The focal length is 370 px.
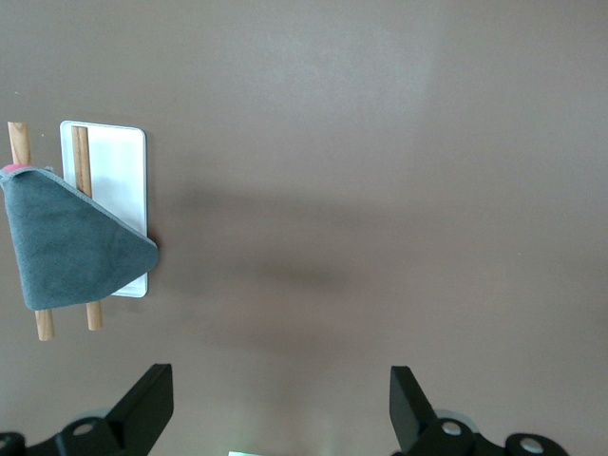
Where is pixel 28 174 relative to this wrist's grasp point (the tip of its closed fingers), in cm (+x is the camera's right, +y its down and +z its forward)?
(-25.8, -11.8, 18.7)

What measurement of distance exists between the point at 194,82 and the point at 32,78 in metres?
0.203

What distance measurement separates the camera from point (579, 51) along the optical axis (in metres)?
0.449

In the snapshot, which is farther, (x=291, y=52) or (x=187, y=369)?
(x=187, y=369)

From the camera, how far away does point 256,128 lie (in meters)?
0.475

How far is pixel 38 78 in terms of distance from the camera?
1.502 feet

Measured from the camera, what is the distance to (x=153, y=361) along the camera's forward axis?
0.576m

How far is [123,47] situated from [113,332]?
1.322 feet

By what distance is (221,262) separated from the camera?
1.733 ft

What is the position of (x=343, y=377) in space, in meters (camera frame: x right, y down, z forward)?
(0.058, 0.232, 0.584)

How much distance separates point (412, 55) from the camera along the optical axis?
450 mm

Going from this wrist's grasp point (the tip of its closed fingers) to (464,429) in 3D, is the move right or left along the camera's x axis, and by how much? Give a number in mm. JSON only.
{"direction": "right", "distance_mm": 54}

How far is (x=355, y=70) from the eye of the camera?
1.494 feet

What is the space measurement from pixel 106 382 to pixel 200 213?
0.331 m

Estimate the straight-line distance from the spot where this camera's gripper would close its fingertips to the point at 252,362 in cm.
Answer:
44.2

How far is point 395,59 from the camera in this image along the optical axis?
45.1cm

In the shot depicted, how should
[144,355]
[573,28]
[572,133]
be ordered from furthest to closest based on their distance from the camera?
[144,355]
[572,133]
[573,28]

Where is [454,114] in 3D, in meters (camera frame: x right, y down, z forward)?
(0.189, -0.151, 0.470)

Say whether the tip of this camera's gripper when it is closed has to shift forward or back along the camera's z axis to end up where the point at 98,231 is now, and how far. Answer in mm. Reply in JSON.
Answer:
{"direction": "forward", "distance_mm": 247}

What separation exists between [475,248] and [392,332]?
173 mm

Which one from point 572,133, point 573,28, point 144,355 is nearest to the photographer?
point 573,28

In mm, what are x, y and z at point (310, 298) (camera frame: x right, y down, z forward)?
(5, 98, 544)

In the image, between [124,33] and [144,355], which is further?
[144,355]

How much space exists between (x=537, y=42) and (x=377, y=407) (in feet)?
1.857

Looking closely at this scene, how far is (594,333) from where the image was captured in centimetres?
56.1

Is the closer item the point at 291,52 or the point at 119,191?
the point at 291,52

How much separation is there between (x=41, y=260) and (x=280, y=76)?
34.1 cm
